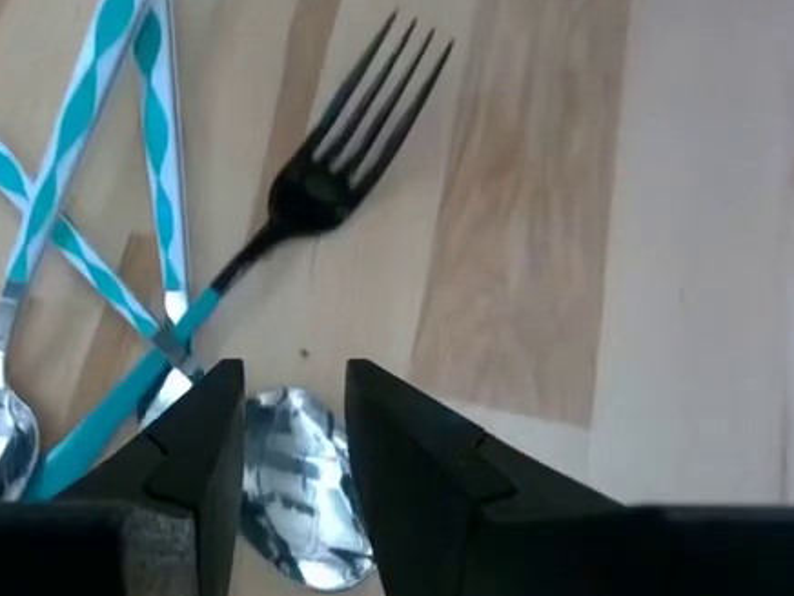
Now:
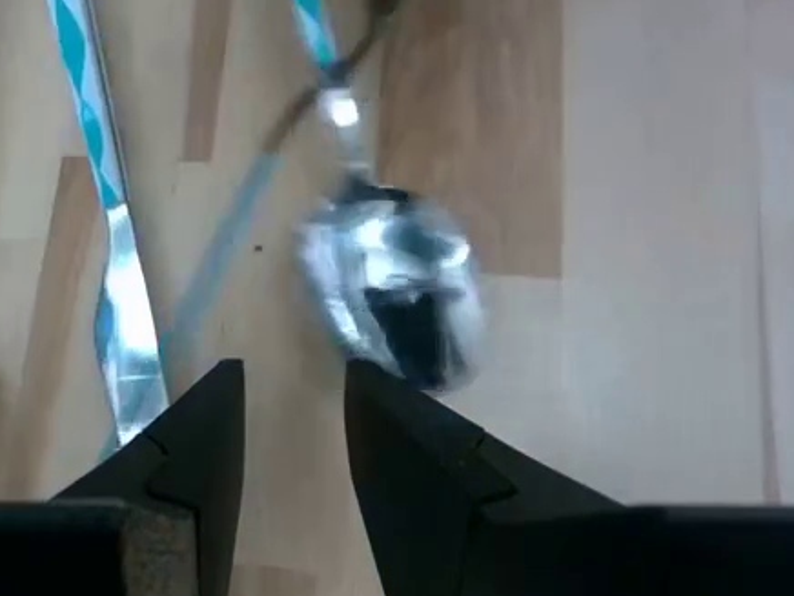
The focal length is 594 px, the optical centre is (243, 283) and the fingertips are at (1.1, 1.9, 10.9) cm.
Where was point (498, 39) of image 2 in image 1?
[551, 188]
